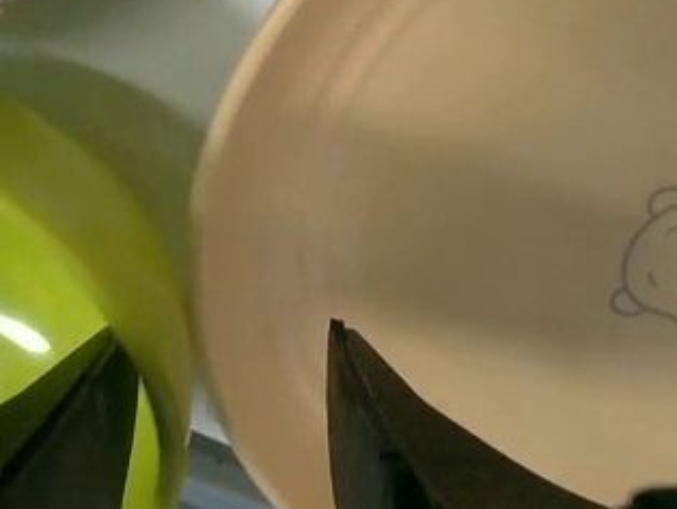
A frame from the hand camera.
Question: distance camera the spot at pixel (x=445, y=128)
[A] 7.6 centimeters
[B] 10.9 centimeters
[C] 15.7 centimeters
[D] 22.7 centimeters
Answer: C

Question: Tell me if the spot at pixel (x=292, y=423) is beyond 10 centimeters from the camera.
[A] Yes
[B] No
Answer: A

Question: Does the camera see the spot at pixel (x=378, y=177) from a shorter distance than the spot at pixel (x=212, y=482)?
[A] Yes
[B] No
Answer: A

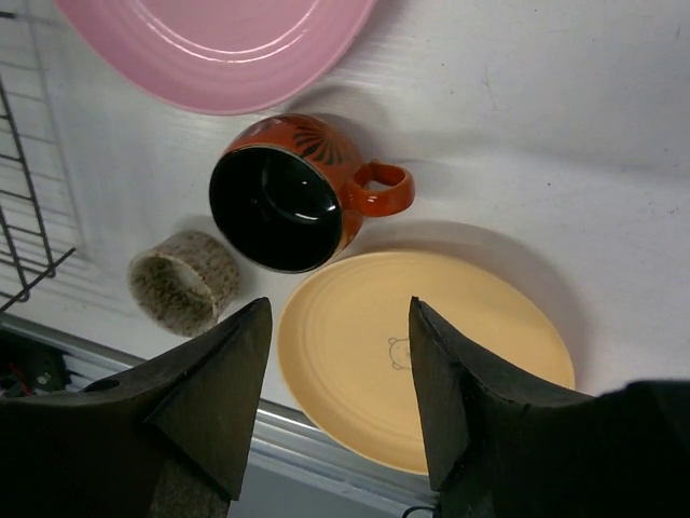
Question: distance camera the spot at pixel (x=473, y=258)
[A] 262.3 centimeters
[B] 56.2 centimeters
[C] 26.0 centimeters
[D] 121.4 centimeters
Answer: C

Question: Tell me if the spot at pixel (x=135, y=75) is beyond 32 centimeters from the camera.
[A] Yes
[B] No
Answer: B

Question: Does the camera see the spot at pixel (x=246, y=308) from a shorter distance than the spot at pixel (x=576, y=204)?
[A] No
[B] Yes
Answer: B

